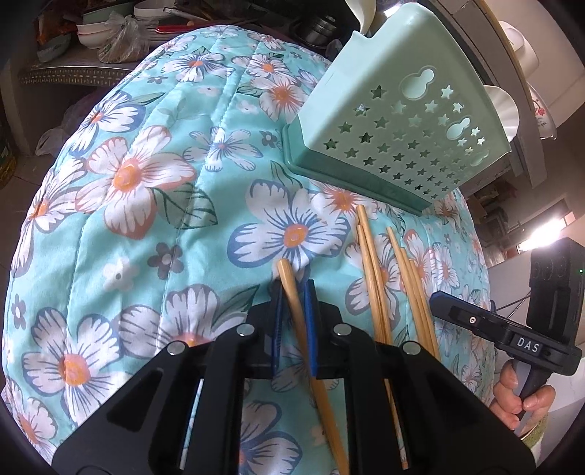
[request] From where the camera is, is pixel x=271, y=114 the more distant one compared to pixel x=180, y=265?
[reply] Yes.
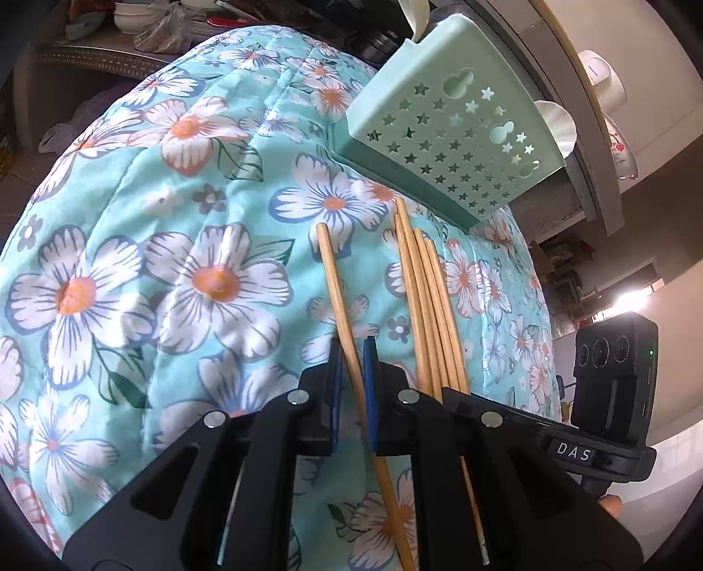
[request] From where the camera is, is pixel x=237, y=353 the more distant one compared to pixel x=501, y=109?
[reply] No.
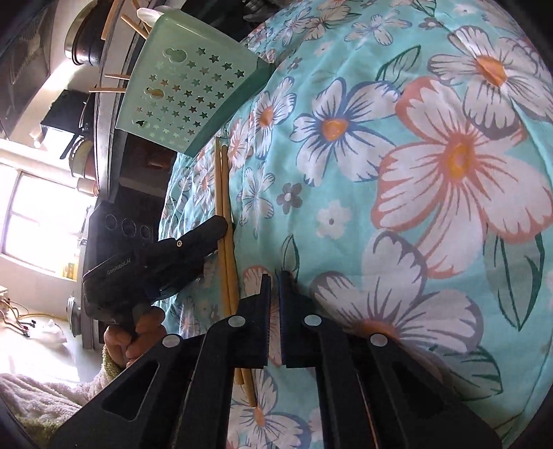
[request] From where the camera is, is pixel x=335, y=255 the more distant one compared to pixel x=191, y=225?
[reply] No.
